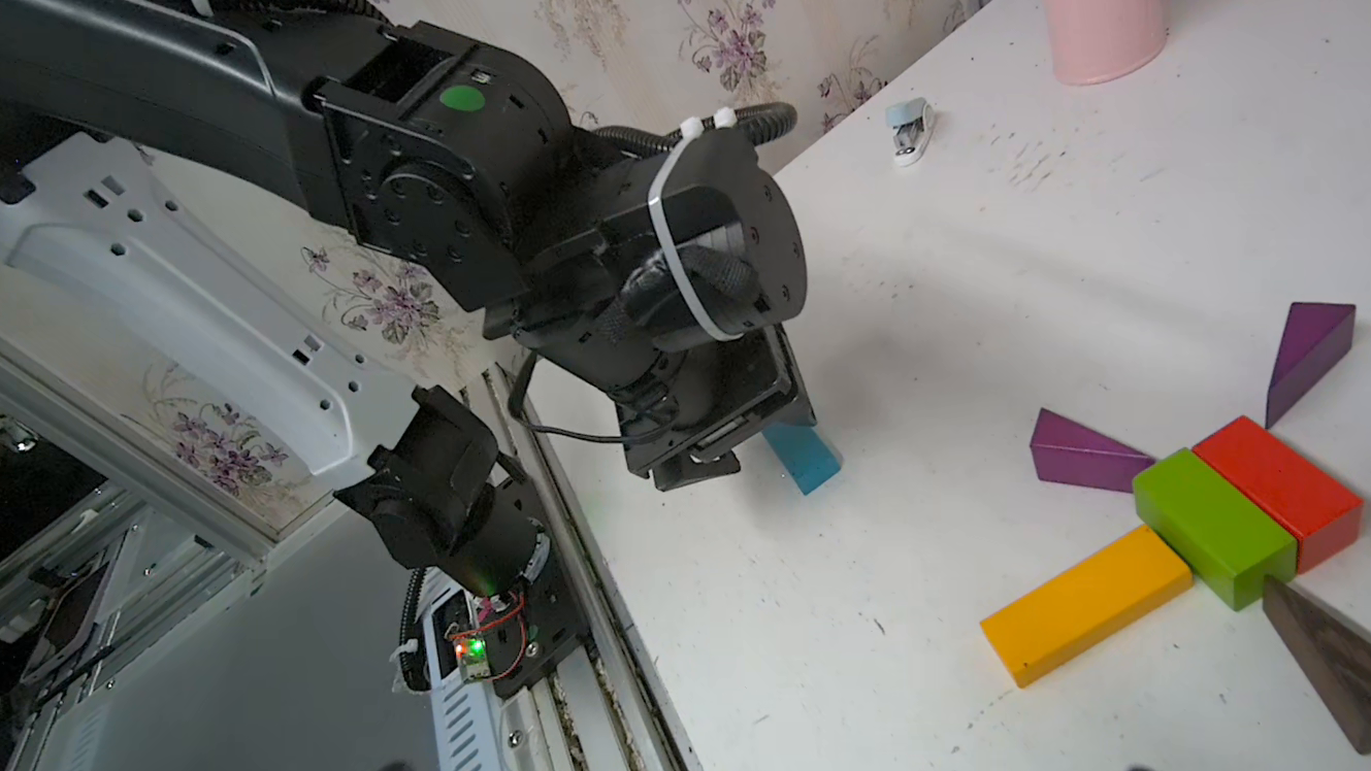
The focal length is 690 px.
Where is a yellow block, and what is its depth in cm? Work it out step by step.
Pixel: (1131, 577)
Edges: (1000, 656), (1173, 552)
Span in the image = √((1173 − 1000)² + (656 − 552)²) = 202 px
Actual span ≈ 9.1 cm
Depth = focal length × actual span / span in the image = 690 × 9.1 / 202 = 31.1 cm
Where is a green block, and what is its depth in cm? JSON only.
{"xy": [1220, 534], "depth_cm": 30.1}
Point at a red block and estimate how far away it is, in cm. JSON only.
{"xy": [1310, 504], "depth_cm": 29.3}
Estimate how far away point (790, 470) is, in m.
0.453
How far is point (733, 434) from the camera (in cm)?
37.7
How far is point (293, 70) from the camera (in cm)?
23.9
